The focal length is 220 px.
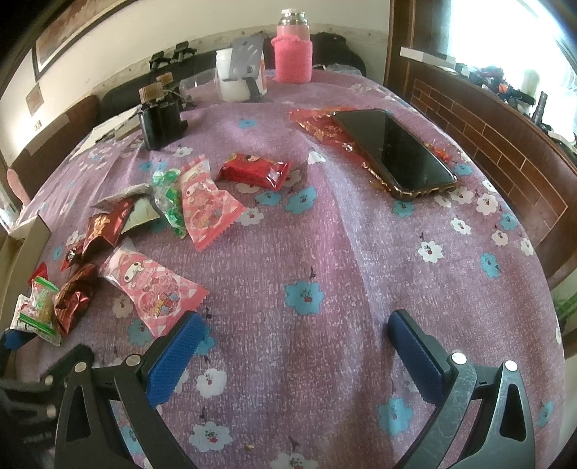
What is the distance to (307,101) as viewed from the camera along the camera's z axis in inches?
10.98

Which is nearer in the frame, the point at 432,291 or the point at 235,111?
the point at 432,291

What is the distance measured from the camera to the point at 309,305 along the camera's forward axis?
0.115 m

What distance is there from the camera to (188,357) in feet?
0.283

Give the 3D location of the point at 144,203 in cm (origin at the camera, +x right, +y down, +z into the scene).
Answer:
(-12.4, -3.7, 15.1)

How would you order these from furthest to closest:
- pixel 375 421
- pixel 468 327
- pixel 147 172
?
pixel 147 172
pixel 468 327
pixel 375 421

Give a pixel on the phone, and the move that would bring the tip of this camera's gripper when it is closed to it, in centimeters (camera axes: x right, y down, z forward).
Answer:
(393, 152), offset (9.5, -12.9, 5.6)

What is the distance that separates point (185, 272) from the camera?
0.130 meters

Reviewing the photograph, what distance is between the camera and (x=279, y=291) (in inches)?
4.76

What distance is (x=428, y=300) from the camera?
4.46 inches

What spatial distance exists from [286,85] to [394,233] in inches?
14.76

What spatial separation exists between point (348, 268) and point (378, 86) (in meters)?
0.452

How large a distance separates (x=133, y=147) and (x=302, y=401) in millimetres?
383

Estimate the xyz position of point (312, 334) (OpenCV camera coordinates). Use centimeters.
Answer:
(0.9, 4.3, 10.5)

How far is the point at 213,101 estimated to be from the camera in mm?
328

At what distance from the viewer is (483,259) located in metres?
0.125

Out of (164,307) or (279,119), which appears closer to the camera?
(164,307)

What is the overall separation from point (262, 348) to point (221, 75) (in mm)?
391
